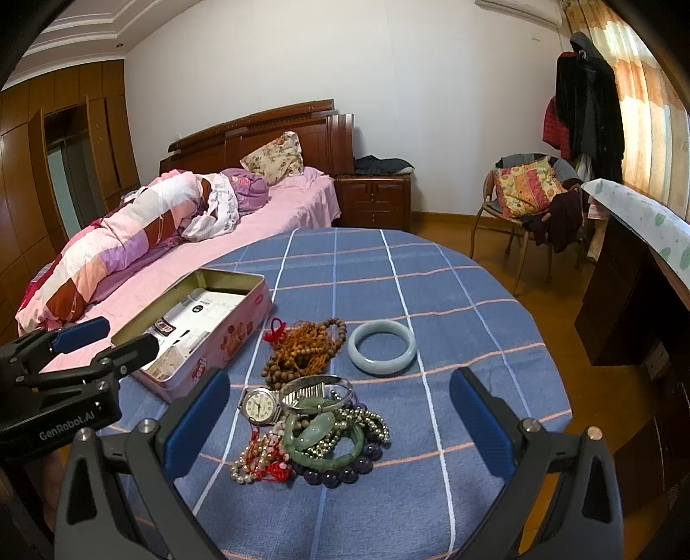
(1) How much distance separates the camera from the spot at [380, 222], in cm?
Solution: 182.6
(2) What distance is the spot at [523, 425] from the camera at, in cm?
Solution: 6.1
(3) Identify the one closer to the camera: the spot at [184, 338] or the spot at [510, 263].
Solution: spot at [184, 338]
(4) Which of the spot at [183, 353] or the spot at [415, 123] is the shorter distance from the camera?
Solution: spot at [183, 353]
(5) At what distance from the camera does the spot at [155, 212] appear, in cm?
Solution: 87.8
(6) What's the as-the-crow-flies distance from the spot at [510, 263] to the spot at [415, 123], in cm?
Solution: 125.9
